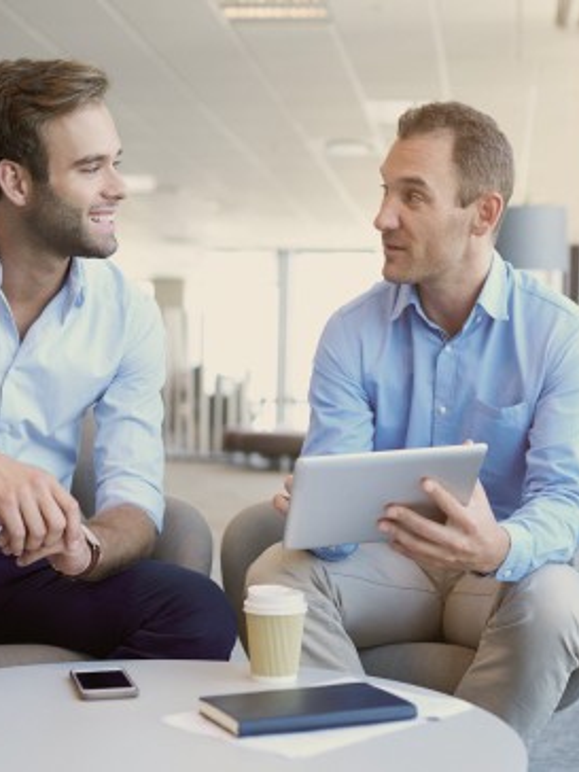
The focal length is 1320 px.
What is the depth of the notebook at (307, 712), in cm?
118.7
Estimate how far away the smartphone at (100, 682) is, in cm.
127.9
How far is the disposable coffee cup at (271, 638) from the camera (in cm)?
134.6
